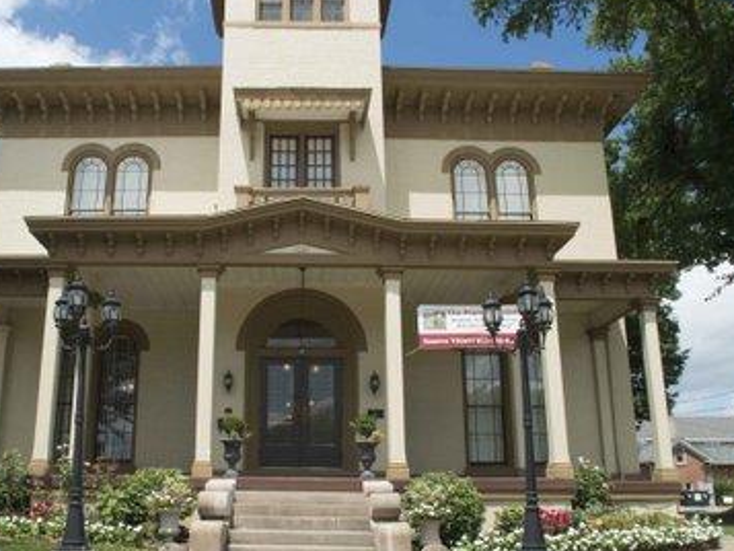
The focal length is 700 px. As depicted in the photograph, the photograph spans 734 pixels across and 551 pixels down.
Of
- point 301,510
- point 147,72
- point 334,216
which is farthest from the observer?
point 147,72

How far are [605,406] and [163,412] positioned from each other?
10503mm

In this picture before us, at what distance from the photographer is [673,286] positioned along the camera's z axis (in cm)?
2626

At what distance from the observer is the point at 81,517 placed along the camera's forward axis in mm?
6073

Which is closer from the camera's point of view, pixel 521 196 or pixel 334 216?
pixel 334 216

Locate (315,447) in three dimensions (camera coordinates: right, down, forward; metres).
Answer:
(-1.15, 3.78, 14.90)

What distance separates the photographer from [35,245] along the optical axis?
16101mm

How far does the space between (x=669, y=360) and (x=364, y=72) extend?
55.5ft

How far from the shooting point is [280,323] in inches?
610

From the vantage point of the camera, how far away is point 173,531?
10.2 metres

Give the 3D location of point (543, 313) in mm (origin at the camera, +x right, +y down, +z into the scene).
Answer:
(2026, 485, 8425)

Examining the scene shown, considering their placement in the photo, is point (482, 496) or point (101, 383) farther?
point (101, 383)

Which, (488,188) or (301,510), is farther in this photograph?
(488,188)

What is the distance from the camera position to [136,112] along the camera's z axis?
17378mm

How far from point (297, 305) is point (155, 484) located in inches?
215

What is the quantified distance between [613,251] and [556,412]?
5.43 meters

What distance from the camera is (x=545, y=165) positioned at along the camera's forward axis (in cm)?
1840

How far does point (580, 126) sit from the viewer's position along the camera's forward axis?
18760 mm

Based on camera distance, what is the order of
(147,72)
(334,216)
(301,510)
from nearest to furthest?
(301,510), (334,216), (147,72)

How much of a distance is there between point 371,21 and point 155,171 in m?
6.46

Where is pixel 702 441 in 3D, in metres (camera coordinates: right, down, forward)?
(27.44, 13.98, 59.66)

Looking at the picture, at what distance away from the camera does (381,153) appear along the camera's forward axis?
17055 mm

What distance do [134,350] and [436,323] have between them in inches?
281
